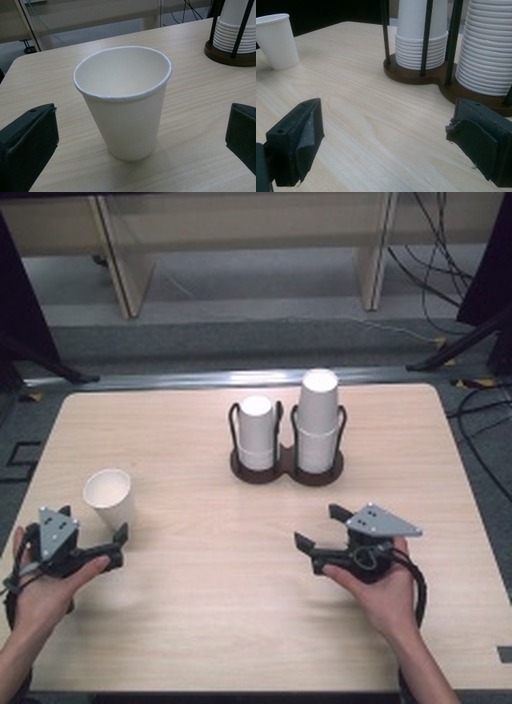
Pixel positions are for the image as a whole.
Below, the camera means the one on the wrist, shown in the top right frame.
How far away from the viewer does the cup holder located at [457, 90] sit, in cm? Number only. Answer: 20.4
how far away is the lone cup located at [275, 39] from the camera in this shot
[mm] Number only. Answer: 303
